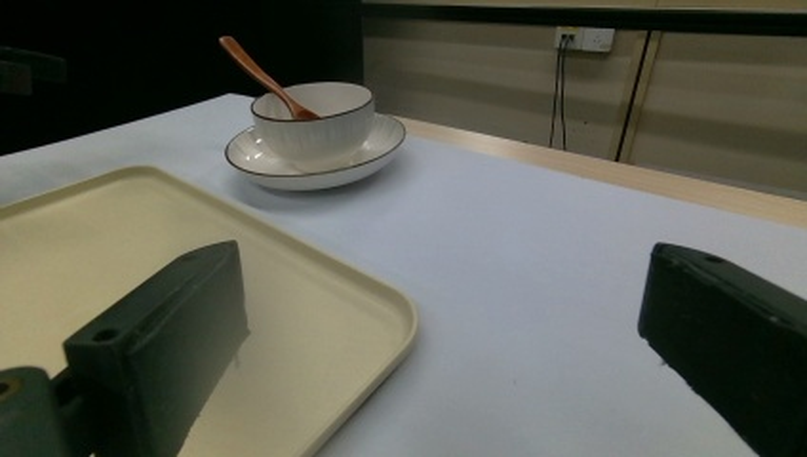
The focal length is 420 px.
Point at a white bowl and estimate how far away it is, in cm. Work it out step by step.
Position in the image: (318, 143)
Edges: (260, 135), (372, 117)
Size in the image = √((372 − 260)² + (135 − 117)²) = 113 px
True size ≈ 10.1 cm
Distance = focal length × true size / size in the image = 420 × 10.1 / 113 = 37.5 cm
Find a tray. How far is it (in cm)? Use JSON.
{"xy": [94, 233], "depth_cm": 33.6}
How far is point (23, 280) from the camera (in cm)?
28.9
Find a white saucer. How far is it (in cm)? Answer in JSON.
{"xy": [328, 178], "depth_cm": 35.4}
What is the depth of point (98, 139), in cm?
53.1
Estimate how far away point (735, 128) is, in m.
1.200
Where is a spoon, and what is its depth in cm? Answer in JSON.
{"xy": [295, 109], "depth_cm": 41.4}
